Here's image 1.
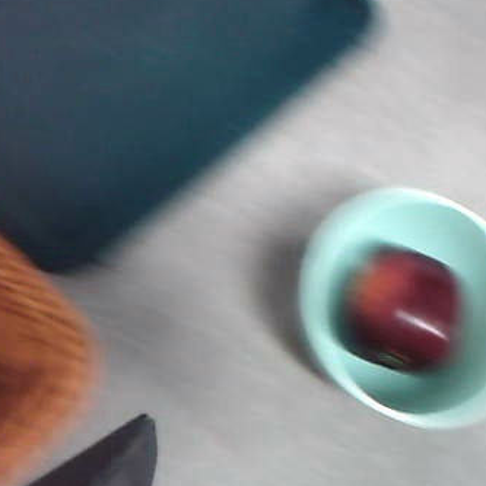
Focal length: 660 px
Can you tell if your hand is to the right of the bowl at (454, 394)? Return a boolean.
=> False
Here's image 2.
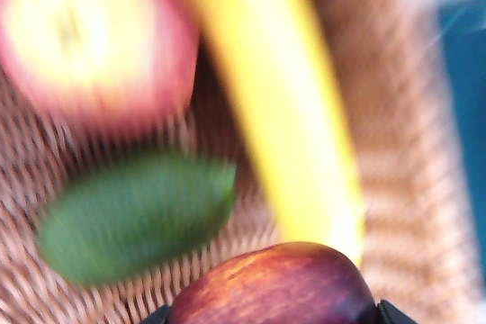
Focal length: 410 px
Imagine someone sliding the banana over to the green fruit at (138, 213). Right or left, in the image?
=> Left.
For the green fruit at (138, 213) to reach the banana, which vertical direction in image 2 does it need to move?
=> Up.
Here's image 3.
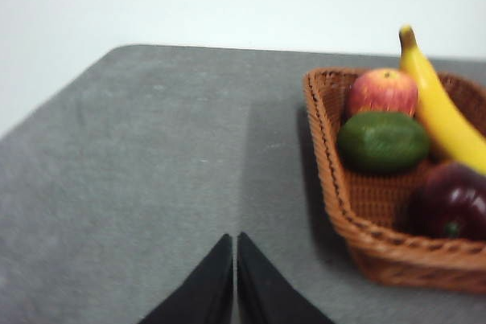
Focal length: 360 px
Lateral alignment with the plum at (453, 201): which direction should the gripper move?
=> Right.
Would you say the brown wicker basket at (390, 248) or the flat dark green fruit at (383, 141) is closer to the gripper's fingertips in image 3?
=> The brown wicker basket.
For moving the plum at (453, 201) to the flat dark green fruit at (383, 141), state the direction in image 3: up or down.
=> Up.
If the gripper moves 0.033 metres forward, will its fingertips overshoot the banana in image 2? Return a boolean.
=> False
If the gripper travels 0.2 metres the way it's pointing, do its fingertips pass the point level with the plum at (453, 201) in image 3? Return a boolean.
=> True
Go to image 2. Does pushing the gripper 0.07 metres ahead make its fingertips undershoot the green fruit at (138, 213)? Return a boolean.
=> False
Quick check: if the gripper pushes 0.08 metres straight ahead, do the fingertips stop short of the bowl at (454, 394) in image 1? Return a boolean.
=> True
